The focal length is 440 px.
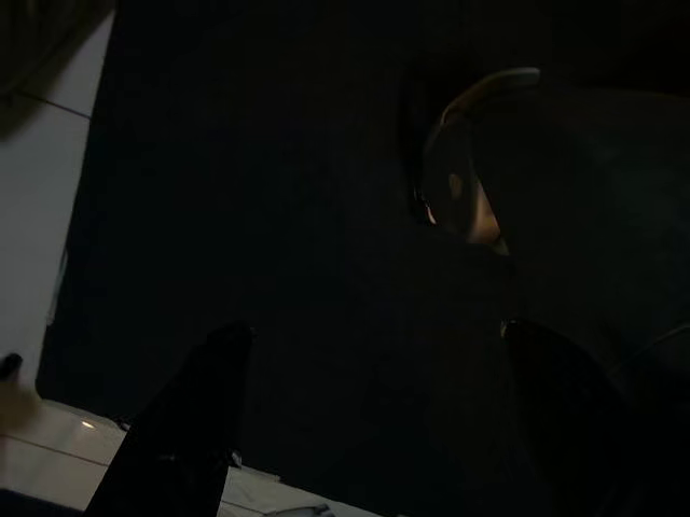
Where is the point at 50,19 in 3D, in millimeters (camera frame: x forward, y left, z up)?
(546, 368, 295)

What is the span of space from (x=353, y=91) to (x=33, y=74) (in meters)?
0.424

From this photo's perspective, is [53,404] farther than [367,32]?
Yes

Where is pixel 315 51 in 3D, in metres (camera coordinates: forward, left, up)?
(0.579, 0.042, 0.272)

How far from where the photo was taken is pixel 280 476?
79.7cm

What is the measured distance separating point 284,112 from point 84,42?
0.883 ft

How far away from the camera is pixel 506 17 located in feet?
1.873

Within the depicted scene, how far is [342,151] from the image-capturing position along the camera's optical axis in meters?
0.618

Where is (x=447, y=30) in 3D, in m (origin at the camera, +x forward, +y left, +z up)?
(0.574, -0.131, 0.297)

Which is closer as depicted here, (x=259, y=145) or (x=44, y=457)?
(x=259, y=145)

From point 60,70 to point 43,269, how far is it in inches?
11.41

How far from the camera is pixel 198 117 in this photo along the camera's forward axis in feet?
1.973

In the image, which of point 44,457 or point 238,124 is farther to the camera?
point 44,457

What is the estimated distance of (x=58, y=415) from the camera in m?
0.762

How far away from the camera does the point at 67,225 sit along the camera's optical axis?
64.2cm

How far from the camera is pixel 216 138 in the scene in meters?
0.610

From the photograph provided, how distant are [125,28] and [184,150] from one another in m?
0.165

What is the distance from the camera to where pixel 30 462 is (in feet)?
2.607

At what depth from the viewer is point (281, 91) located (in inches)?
23.33

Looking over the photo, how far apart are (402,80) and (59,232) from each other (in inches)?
21.16

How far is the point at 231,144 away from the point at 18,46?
0.888 feet
